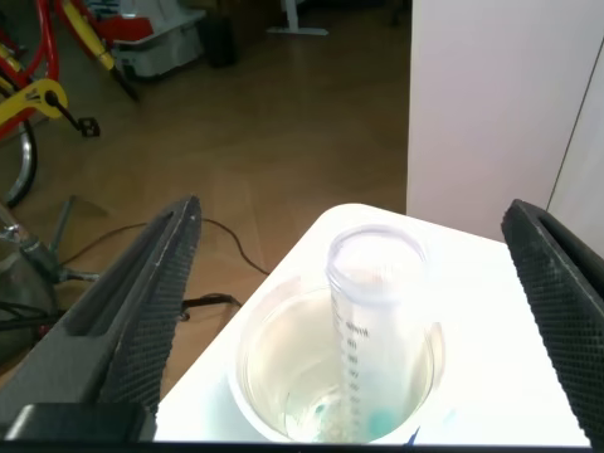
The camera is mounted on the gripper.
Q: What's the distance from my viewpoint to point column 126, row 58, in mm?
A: 2761 millimeters
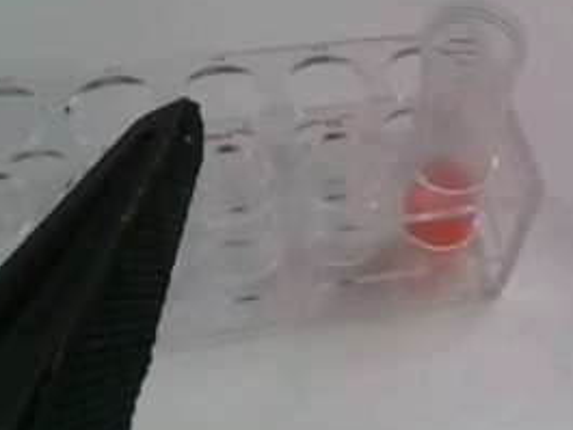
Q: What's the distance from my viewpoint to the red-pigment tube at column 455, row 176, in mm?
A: 225 millimeters
